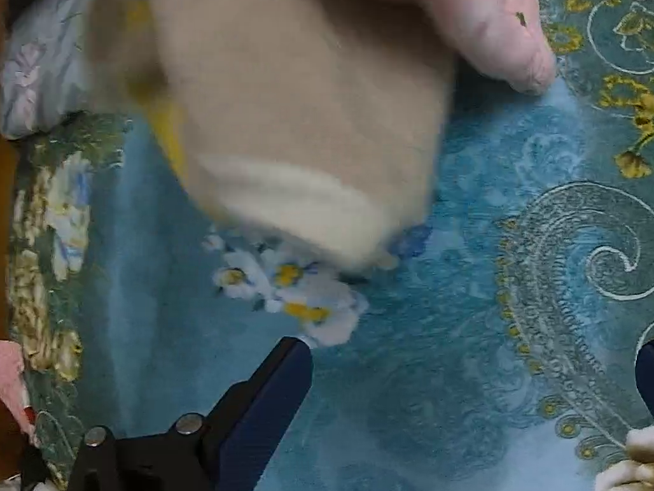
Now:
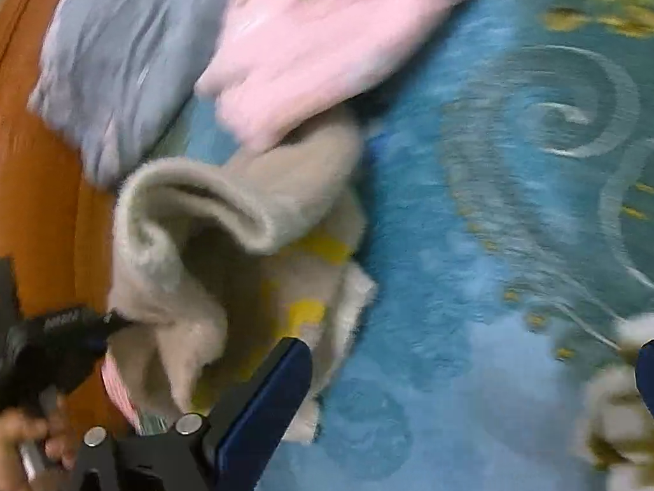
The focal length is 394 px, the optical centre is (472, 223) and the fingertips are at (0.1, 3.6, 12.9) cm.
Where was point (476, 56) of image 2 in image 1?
[545, 176]
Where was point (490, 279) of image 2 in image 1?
[531, 394]
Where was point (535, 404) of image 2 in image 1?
[556, 489]
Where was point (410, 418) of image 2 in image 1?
out of view
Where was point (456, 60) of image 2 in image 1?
[523, 172]
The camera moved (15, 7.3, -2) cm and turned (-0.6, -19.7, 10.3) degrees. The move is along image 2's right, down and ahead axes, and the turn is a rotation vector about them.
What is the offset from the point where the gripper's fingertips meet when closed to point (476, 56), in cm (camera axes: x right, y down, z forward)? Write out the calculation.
In image 1: (545, 176)
Lens distortion: small
Without the rotation = (545, 176) rotated by (0.6, 19.7, -10.3) degrees = (689, 138)
Parallax in x = 689 - 476 = 213 px
Pixels from centre = 689 - 472 = 217 px
Depth = (focal length × move right - pixels from centre × move ahead) / parallax = (394 × 15 - 217 × (-2)) / 213 = (5910 - (-434)) / 213 = 6344 / 213 = 29.8 cm
Right of the camera ≈ 0.4 cm
Down from the camera ≈ -13.4 cm
Offset = (right, down, depth) - fingertips = (0.4, -13.4, 29.8) - (0.1, 3.6, 12.9) = (0.3, -17.0, 16.9) cm
Would the fingertips close on that exact spot? no
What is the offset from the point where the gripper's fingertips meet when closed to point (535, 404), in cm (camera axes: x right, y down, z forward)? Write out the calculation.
In image 1: (556, 489)
Lens distortion: too large to triangulate
Estimated depth ≈ 24.5 cm
Right of the camera ≈ 4.3 cm
Down from the camera ≈ 12.3 cm
Offset = (right, down, depth) - fingertips = (4.3, 12.3, 24.5) - (0.1, 3.6, 12.9) = (4.2, 8.7, 11.6) cm
Would the fingertips close on that exact spot? no
